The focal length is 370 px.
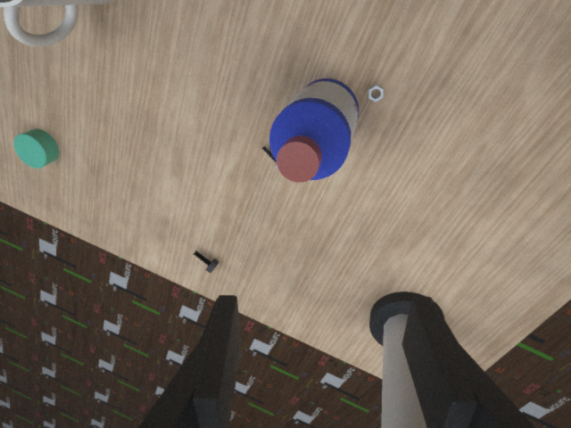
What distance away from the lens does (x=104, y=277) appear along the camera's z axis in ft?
5.945

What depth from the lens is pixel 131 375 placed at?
219.8 cm

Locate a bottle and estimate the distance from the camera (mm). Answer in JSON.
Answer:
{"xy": [315, 131], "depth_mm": 266}

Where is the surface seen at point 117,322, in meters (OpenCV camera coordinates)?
(-0.883, 0.569, 1.969)

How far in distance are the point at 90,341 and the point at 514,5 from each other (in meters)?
2.407

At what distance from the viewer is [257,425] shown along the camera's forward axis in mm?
2137

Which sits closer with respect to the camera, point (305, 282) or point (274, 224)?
point (274, 224)

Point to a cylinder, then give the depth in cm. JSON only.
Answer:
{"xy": [36, 148], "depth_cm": 45.3}

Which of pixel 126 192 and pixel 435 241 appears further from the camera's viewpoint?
pixel 126 192

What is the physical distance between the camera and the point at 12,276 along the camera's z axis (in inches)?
78.54

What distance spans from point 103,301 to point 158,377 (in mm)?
574

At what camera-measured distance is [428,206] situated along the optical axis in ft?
1.286

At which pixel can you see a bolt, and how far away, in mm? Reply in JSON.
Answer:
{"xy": [270, 156], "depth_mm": 398}

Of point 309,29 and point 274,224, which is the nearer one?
point 309,29

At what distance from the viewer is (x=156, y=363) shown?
81.50 inches

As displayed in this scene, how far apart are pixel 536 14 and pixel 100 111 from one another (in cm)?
43.4

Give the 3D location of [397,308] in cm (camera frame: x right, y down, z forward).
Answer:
(13.3, 11.3, 44.4)

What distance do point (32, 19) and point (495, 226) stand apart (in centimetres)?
53.0

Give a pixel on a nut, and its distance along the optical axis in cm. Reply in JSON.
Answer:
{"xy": [378, 97], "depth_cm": 34.5}

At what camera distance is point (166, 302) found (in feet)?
5.883

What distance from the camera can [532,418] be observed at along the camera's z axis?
1.590 m
